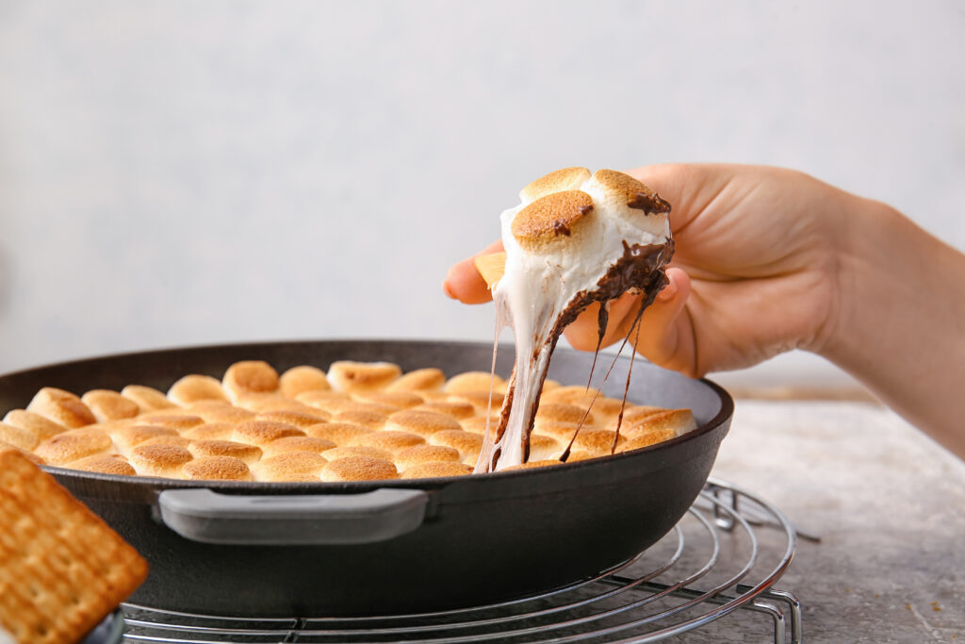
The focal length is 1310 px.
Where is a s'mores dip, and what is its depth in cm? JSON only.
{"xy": [314, 427], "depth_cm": 55.5}
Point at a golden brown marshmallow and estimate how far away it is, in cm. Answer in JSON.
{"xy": [552, 219], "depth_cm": 46.8}
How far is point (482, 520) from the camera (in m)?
0.435
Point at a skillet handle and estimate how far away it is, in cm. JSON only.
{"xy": [291, 517], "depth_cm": 40.5}
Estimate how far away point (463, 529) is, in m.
0.434
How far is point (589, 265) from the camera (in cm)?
46.9
